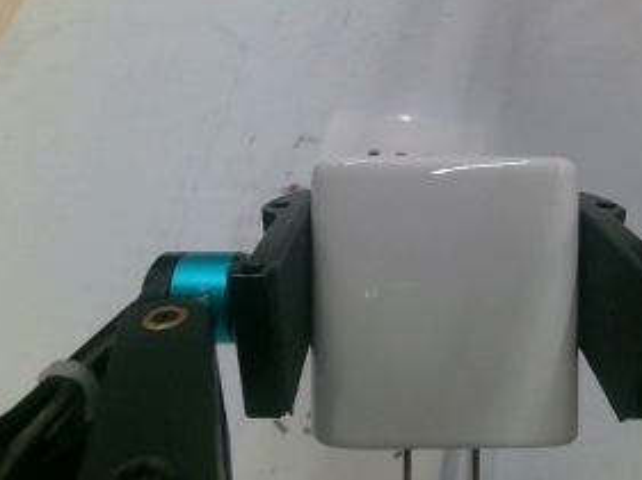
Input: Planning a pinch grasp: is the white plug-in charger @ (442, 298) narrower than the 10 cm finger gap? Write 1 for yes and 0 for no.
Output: 1
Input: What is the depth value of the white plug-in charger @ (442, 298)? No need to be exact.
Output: 0.09 m
